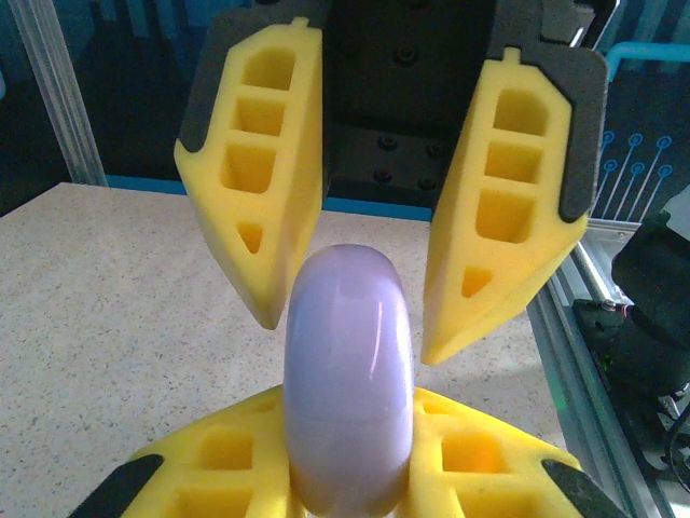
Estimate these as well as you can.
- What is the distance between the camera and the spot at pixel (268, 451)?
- Around 63 mm.
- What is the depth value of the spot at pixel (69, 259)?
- Somewhere near 509 mm.
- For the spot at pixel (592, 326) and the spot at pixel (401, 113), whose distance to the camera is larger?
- The spot at pixel (592, 326) is farther.
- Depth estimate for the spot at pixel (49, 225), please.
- 573 mm, roughly.
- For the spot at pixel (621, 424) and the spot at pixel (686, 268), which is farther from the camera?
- That would be the spot at pixel (621, 424).
